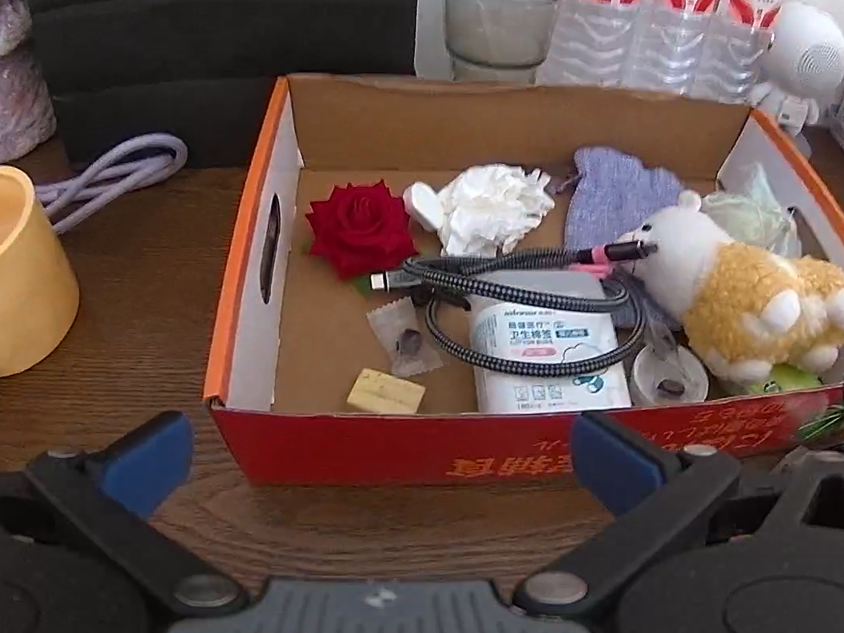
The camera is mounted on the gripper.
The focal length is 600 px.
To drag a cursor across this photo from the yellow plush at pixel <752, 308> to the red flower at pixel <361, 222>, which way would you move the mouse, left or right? left
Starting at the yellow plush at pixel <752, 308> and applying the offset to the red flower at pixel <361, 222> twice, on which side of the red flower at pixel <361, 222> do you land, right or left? left
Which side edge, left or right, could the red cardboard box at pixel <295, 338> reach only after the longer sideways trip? right
